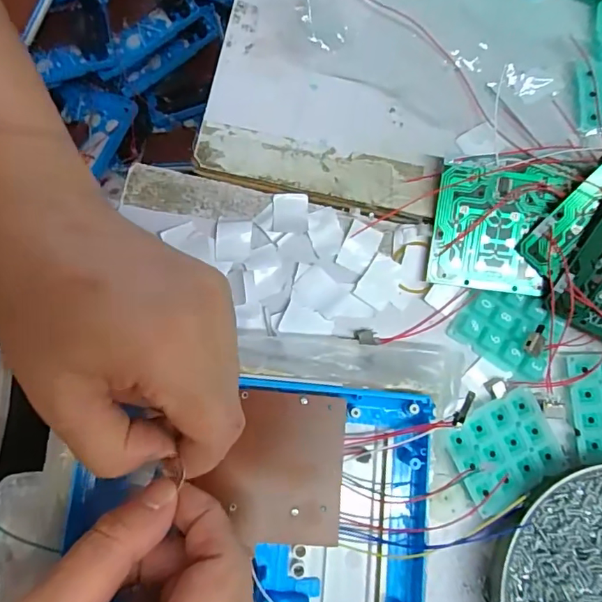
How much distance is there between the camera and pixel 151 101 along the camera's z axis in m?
0.69

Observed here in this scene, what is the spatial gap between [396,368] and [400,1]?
232 mm

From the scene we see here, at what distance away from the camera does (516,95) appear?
0.30m

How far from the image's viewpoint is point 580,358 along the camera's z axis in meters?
0.28

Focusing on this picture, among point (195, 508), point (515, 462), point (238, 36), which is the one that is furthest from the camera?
point (238, 36)

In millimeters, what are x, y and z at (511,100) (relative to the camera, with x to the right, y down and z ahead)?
(128, -122, 298)

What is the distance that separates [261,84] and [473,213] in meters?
0.15

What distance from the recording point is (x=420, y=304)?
289 millimetres

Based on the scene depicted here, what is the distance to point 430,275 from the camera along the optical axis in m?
0.28

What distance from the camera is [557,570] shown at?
0.25 metres

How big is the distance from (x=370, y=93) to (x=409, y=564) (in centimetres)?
26.0

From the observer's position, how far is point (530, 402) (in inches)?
10.93

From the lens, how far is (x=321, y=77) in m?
0.30

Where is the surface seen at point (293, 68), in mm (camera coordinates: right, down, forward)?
(-5, -142, 299)

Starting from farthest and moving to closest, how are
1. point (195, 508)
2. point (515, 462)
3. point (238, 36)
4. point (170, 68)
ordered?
point (170, 68) > point (238, 36) > point (515, 462) > point (195, 508)

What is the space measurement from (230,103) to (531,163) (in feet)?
0.58

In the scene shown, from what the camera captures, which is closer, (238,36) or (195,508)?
(195,508)

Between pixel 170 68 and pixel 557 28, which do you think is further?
pixel 170 68

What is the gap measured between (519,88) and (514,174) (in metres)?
0.07

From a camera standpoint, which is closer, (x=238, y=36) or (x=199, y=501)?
(x=199, y=501)

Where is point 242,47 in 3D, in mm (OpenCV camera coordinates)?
(-36, -154, 299)

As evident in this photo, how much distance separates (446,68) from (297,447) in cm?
24.4

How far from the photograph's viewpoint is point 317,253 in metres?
0.29
